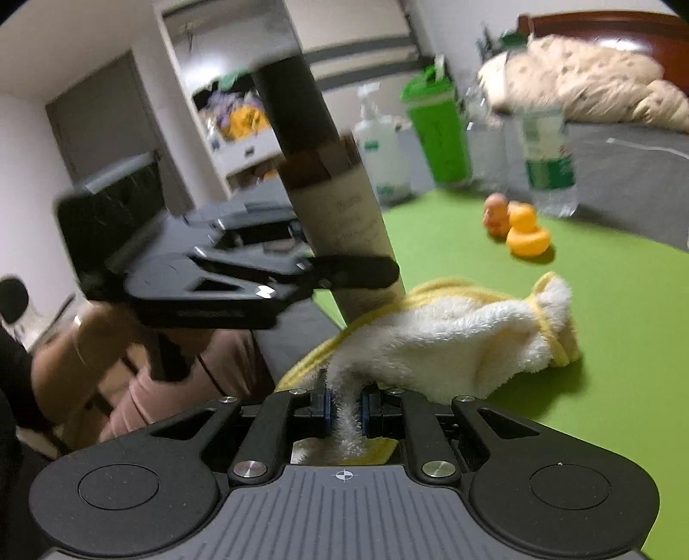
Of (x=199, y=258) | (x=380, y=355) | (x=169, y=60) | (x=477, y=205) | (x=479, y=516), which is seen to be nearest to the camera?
(x=479, y=516)

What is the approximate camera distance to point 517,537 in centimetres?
3.4

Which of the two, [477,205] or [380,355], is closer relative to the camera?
[380,355]

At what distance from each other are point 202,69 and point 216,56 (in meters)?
0.165

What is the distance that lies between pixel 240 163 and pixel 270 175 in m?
0.269

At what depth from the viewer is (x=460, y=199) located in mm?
435

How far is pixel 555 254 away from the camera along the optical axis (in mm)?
259

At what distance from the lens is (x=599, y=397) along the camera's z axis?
0.136m

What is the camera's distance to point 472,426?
6.9 centimetres

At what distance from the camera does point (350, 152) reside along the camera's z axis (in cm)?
15.2

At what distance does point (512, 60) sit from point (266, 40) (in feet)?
9.203

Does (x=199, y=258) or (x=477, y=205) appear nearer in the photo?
(x=199, y=258)

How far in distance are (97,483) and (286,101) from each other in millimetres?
162

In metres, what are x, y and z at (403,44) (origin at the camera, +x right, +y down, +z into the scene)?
(0.517, -2.182, 2.096)

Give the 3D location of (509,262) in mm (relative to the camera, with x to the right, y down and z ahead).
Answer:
(157, -33, 276)

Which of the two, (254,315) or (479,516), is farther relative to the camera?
(254,315)

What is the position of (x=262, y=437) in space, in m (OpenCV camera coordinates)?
(-0.019, 0.032, 0.068)

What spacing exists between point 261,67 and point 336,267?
0.113 meters

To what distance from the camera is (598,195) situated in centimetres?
32.1

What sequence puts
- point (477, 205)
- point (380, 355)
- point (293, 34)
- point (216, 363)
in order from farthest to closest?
point (293, 34)
point (477, 205)
point (216, 363)
point (380, 355)

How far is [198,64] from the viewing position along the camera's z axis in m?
1.943

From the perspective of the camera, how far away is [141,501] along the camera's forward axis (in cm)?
3.9

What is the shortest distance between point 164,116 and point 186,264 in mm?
2770
